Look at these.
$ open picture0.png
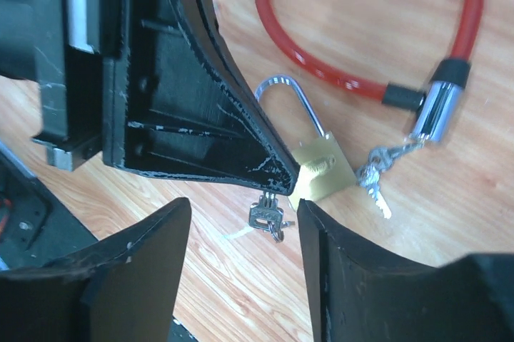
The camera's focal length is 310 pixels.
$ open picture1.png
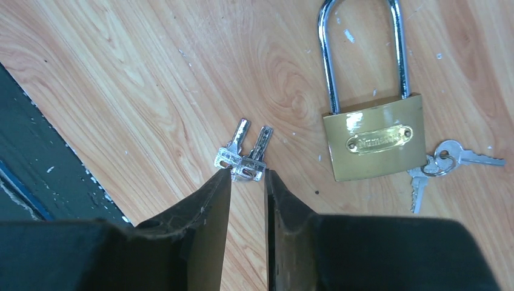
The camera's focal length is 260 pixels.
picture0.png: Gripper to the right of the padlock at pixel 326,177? No.
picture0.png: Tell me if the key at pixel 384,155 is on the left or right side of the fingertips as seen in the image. Right.
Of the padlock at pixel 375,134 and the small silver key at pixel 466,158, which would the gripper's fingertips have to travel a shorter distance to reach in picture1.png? The padlock.
